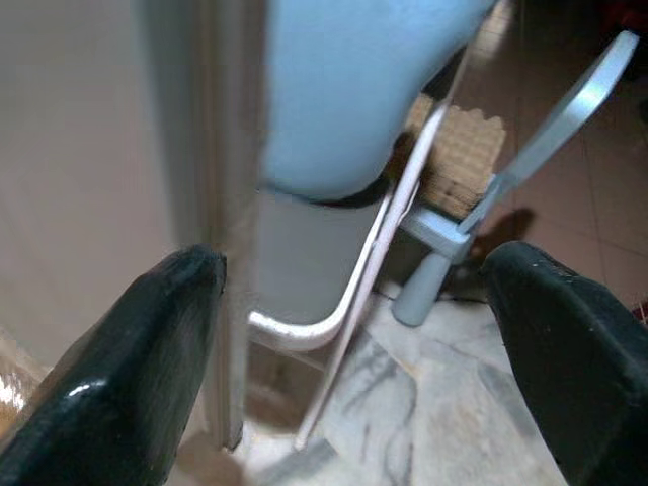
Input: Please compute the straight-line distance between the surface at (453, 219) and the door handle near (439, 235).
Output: About 45 mm
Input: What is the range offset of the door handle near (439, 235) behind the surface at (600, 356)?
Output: About 728 mm
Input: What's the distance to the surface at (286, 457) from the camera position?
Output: About 741 mm
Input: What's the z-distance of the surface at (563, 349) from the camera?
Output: About 73 mm
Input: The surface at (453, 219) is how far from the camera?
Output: About 803 mm
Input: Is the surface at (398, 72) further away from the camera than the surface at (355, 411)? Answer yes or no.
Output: No
